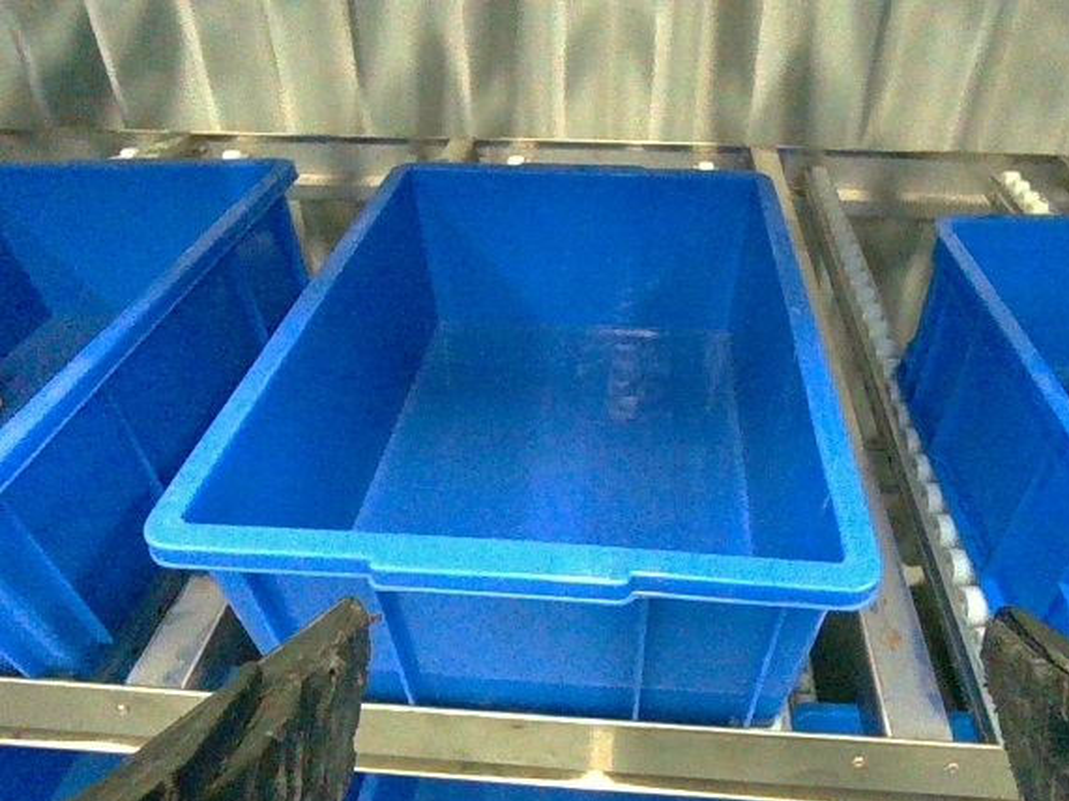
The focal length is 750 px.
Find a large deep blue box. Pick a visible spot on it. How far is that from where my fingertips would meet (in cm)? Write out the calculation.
Where the fingertips would meet: at (667, 617), depth ≈ 10.2 cm
Large deep blue box: at (538, 425), depth ≈ 67.8 cm
Ahead = object depth - fingertip depth = 67.8 - 10.2 = 57.6 cm
Right of the fingertips ≈ -6.6 cm
Down from the fingertips ≈ -5.2 cm
Distance = √(ahead² + right² + down²) = √(57.6² + (-6.6)² + (-5.2)²) = 58.2 cm
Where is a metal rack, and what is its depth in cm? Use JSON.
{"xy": [918, 665], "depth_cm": 46.8}
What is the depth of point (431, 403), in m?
0.702
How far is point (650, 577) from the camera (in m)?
0.336
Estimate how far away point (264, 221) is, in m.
0.679
